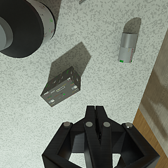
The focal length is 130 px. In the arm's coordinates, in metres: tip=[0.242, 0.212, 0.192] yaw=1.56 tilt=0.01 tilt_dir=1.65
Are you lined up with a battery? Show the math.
Battery: at (127, 47)
Where the gripper would land: (88, 59)
Gap right in the picture ≈ 0.066 m
Gap up in the picture ≈ 0.031 m
Picture right, in the arm's axes = (cos(yaw), sin(yaw)) = (cos(1.56), sin(1.56)) = (0.011, 1.000)
Picture up, in the arm's axes = (-sin(yaw), cos(yaw)) = (-1.000, 0.011)
Move = gap right · picture right + gap up · picture up = 0.066 · (0.011, 1.000) + 0.031 · (-1.000, 0.011) = (-0.030, 0.066) m
New position = tip + move = (0.242, 0.212) + (-0.030, 0.066) = (0.212, 0.278) m
Distance to move = √((-0.030)² + 0.066²) = 0.072 m
Lined up (within 0.02 m)? 0.072 ≥ 0.02, so no
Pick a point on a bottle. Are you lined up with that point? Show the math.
Bottle: at (12, 26)
Where the gripper would land: (88, 59)
Gap right in the picture ≈ -0.078 m
Gap up in the picture ≈ 0.068 m
Picture right, in the arm's axes = (cos(yaw), sin(yaw)) = (cos(1.56), sin(1.56)) = (0.011, 1.000)
Picture up, in the arm's axes = (-sin(yaw), cos(yaw)) = (-1.000, 0.011)
Move = gap right · picture right + gap up · picture up = -0.078 · (0.011, 1.000) + 0.068 · (-1.000, 0.011) = (-0.069, -0.077) m
New position = tip + move = (0.242, 0.212) + (-0.069, -0.077) = (0.173, 0.135) m
Distance to move = √((-0.069)² + (-0.077)²) = 0.103 m
Lined up (within 0.02 m)? 0.103 ≥ 0.02, so no
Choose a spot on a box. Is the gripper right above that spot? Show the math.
Box: at (61, 87)
Where the gripper would land: (88, 59)
Gap right in the picture ≈ -0.048 m
Gap up in the picture ≈ -0.033 m
Picture right, in the arm's axes = (cos(yaw), sin(yaw)) = (cos(1.56), sin(1.56)) = (0.011, 1.000)
Picture up, in the arm's axes = (-sin(yaw), cos(yaw)) = (-1.000, 0.011)
Move = gap right · picture right + gap up · picture up = -0.048 · (0.011, 1.000) + (-0.033) · (-1.000, 0.011) = (0.032, -0.048) m
New position = tip + move = (0.242, 0.212) + (0.032, -0.048) = (0.274, 0.164) m
Distance to move = √(0.032² + (-0.048)²) = 0.058 m
Lined up (within 0.02 m)? 0.058 ≥ 0.02, so no
